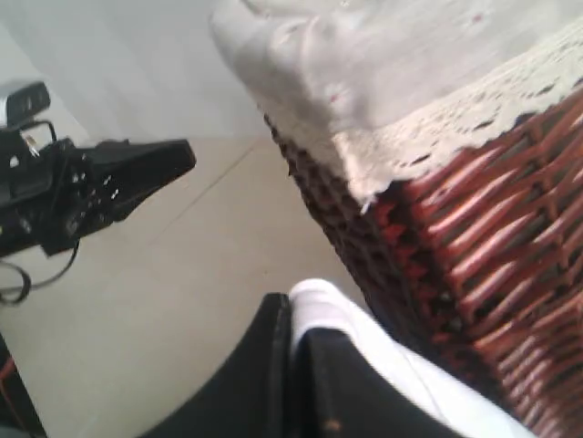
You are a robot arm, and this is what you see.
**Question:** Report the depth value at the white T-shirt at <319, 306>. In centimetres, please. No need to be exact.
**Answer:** It's roughly 11 cm from the lens.

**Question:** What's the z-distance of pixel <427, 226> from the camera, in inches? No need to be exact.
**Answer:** Approximately 8 in.

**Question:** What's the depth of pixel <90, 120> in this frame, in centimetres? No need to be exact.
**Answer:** That's 195 cm.

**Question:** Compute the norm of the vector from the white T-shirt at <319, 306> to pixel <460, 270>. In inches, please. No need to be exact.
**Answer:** Close to 5 in.

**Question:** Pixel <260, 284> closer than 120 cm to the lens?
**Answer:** yes

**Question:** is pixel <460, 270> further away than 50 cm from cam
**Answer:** no

